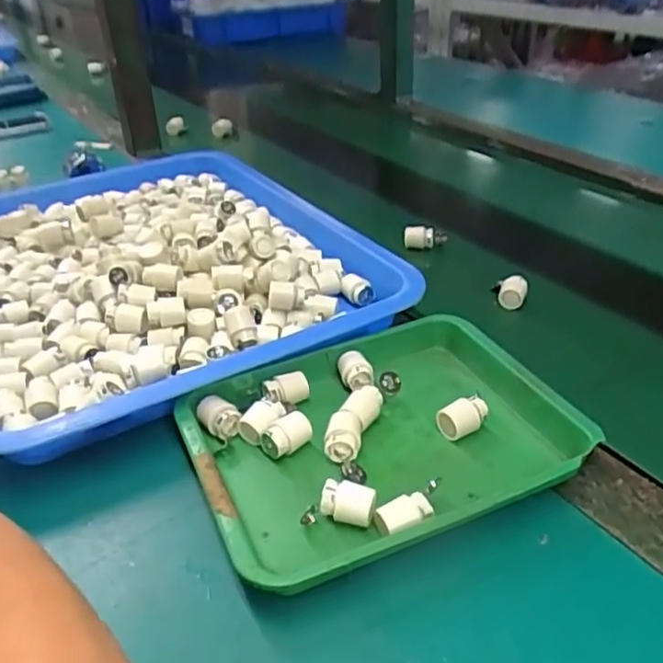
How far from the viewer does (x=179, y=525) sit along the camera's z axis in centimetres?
34.8

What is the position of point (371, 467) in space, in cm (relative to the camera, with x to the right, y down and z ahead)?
(2.4, 8.0, 37.8)

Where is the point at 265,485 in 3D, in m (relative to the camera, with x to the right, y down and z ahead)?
(-0.038, 0.089, 0.368)

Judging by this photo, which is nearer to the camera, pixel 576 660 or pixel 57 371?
pixel 576 660

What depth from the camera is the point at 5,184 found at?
819 millimetres

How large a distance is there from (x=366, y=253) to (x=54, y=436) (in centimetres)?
28.8

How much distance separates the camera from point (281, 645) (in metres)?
0.29

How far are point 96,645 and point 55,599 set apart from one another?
24 mm

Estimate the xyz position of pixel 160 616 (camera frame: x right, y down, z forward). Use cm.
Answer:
(-8.3, 13.8, 30.9)

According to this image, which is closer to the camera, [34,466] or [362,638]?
[362,638]

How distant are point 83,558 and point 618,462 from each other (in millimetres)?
302

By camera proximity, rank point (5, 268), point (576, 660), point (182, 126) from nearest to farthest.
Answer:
point (576, 660), point (5, 268), point (182, 126)

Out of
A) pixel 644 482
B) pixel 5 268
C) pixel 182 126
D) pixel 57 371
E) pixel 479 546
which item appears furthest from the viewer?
pixel 182 126

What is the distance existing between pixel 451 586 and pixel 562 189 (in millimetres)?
791

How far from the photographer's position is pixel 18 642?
216 mm

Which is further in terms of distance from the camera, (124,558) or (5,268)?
(5,268)

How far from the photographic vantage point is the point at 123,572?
0.33 meters

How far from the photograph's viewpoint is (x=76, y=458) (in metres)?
0.40

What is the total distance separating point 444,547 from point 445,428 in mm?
79

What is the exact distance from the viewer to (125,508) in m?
0.36

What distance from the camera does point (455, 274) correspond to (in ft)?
2.06

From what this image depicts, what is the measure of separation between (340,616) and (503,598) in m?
0.08

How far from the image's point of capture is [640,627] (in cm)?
28.8
